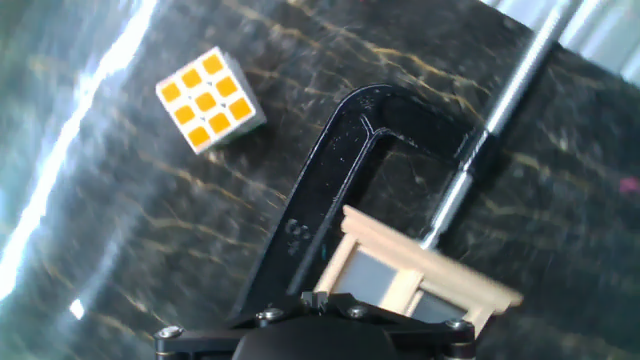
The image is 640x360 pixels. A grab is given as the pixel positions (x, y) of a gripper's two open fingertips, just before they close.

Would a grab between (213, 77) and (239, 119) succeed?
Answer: No

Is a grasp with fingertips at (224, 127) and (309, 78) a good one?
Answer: No

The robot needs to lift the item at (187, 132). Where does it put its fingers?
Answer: [[177, 130], [259, 78]]

